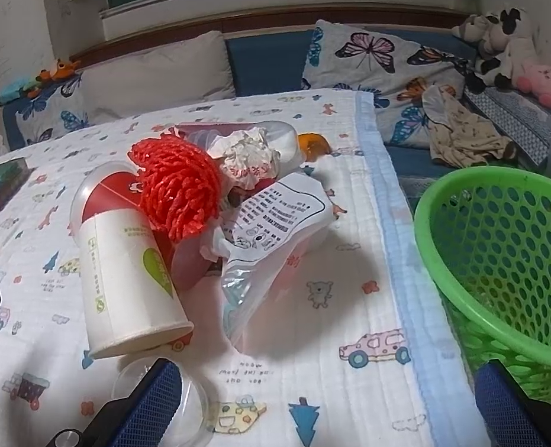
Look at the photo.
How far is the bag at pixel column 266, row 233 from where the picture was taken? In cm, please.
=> 22 centimetres
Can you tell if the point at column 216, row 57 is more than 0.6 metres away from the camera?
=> Yes
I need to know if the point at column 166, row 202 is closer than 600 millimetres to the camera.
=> Yes
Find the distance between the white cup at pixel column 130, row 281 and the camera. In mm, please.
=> 201 millimetres
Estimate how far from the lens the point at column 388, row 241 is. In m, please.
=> 0.30 metres
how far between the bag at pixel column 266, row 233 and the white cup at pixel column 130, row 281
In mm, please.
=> 86 millimetres
